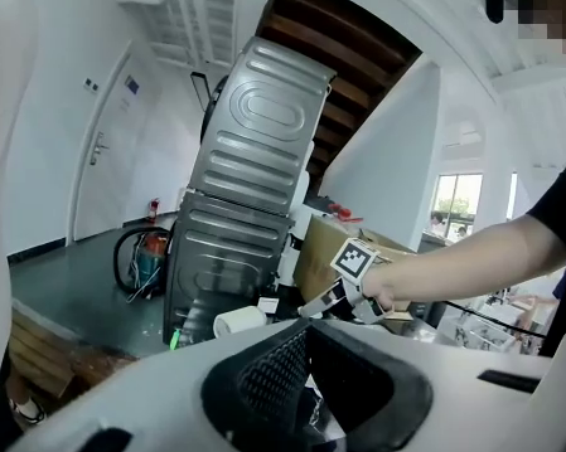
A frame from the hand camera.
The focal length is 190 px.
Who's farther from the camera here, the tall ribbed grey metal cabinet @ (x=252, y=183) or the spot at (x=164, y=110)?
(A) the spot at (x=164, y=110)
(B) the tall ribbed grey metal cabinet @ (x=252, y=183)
(A)

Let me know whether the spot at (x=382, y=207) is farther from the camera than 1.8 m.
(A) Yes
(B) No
(B)

